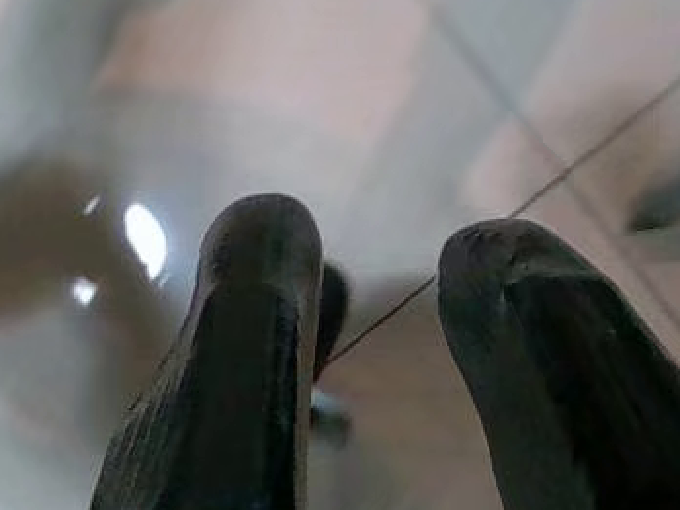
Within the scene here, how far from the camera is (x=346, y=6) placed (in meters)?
0.63

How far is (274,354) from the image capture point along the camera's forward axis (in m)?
0.07

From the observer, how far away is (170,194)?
641 millimetres

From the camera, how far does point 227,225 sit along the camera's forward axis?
3.42 inches

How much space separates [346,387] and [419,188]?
6.85 inches

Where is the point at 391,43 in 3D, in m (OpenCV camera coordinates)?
(0.042, -0.172, 0.635)

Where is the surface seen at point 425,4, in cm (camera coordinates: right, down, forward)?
(6.9, -20.4, 63.4)

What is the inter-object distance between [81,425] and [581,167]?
45.8 cm

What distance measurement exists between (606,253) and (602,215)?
31mm

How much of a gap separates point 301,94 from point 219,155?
0.272 feet

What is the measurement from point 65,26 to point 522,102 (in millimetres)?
378

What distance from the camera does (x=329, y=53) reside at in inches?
25.02

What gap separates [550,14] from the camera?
0.63 m

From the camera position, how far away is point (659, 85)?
0.64 m

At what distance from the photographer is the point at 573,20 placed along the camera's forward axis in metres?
0.63

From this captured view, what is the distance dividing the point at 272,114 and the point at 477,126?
0.17 meters

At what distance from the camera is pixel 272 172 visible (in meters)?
0.64

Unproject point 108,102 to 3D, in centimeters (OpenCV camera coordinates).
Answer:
(-18.9, -12.4, 63.3)
